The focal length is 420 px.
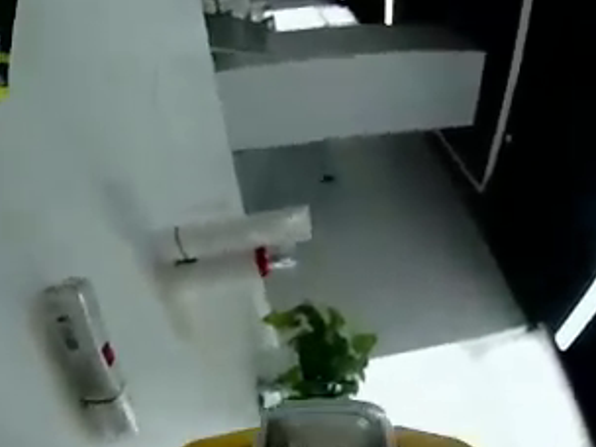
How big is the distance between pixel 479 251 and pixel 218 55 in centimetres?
255.7

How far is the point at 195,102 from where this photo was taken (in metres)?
0.82

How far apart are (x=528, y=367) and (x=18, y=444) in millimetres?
3029

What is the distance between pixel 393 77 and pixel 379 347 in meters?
1.98

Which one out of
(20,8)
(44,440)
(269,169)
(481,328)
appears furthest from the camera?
(269,169)

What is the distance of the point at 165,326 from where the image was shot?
0.46 meters

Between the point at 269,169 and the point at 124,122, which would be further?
the point at 269,169

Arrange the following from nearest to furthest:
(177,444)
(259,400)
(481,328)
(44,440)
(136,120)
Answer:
(44,440), (177,444), (136,120), (259,400), (481,328)

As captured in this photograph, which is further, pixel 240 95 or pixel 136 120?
pixel 240 95

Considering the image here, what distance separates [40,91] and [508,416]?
2869 mm

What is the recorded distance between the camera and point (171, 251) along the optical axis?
1.548 ft

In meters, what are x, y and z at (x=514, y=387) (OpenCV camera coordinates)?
(1.453, 1.101, 2.376)

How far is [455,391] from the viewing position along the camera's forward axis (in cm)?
240.8

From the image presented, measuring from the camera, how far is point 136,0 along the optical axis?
0.46 metres

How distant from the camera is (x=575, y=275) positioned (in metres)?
2.54

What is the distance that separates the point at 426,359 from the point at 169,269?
2.46 meters

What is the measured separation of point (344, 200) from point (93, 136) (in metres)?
3.23

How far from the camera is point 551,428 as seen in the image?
2.14m

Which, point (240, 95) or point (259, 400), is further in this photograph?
point (240, 95)

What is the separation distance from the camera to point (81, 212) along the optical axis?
0.981ft

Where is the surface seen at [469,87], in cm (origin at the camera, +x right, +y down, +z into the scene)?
(139.0, -114.1, 309.1)

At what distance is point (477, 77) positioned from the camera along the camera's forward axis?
3027 mm

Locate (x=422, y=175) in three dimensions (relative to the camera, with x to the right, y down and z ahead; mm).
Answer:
(1152, -455, 3738)
